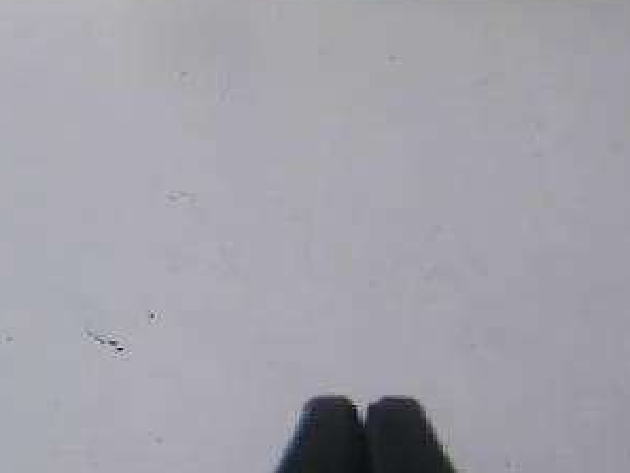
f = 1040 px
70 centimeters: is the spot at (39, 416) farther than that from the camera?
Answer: no
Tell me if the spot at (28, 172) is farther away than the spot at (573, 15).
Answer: no
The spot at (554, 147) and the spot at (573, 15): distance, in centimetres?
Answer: 10.6 centimeters
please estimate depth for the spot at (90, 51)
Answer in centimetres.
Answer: 46.1 centimeters
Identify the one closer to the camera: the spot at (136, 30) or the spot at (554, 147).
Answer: the spot at (554, 147)
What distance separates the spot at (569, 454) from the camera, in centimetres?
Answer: 29.8 centimeters
